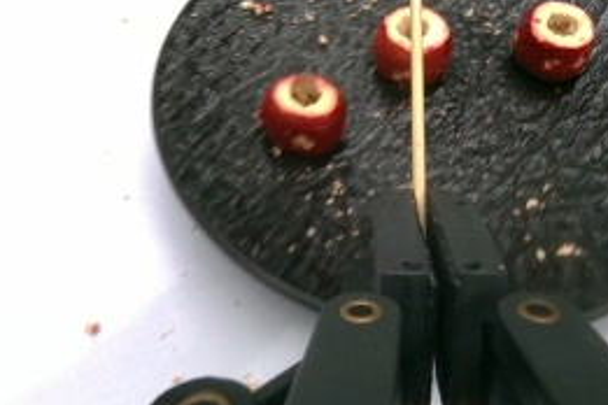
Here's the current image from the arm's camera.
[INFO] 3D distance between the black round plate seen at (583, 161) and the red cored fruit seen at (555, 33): 2.2 in
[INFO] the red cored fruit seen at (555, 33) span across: 1.1 in
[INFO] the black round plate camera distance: 7.2 in
